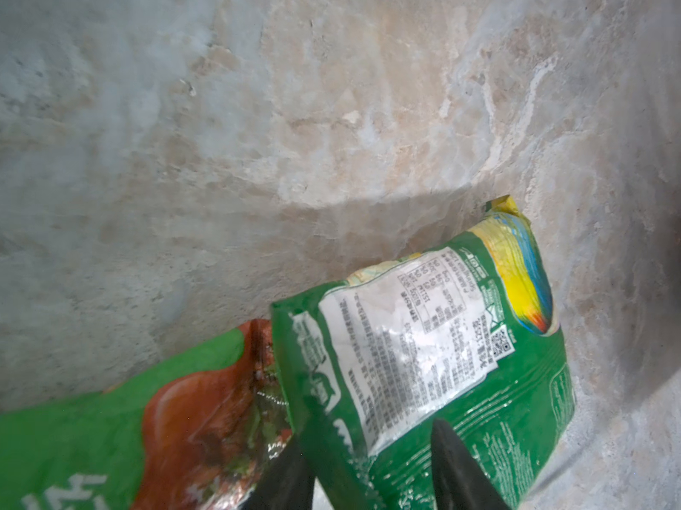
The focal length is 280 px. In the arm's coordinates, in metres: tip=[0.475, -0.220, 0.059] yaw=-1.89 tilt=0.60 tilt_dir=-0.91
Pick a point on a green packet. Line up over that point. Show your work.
Green packet: at (422, 344)
Where the gripper would land: (372, 436)
Error right in the image ≈ 0.020 m
Error up in the image ≈ 0.027 m
Image right, in the arm's axes = (cos(yaw), sin(yaw)) = (cos(-1.89), sin(-1.89)) = (-0.314, -0.949)
Image up, in the arm's axes = (-sin(yaw), cos(yaw)) = (0.949, -0.314)
Move = error right × image right + error up × image up = 0.020 × (-0.314, -0.949) + 0.027 × (0.949, -0.314) = (0.019, -0.027) m
Target = tip + move = (0.475, -0.220) + (0.019, -0.027) = (0.494, -0.247) m
Length of the move = √(0.019² + (-0.027)²) = 0.033 m
Already lined up (within 0.02 m)? 0.033 ≥ 0.02, so no
